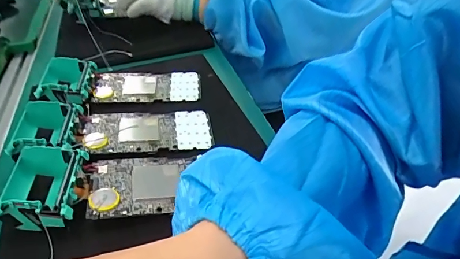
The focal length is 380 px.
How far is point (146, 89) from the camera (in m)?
0.467
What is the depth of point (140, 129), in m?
0.387
